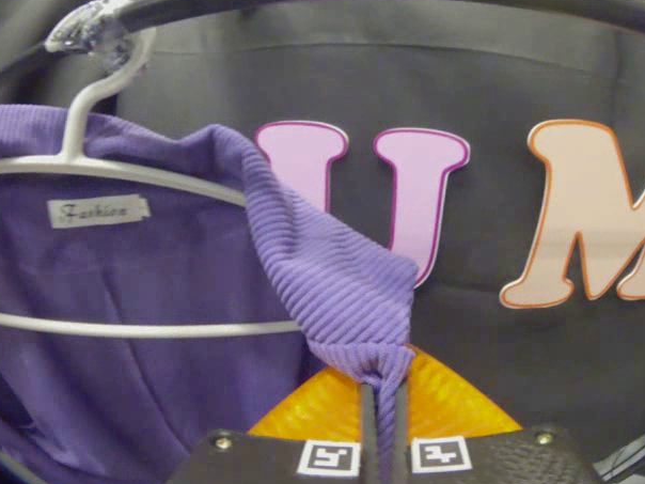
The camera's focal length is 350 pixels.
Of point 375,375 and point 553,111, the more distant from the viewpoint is point 553,111.
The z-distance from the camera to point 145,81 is 48 centimeters.
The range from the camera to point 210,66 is 50 centimeters.
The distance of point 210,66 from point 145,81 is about 12 centimeters.
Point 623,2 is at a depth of 6 centimeters.
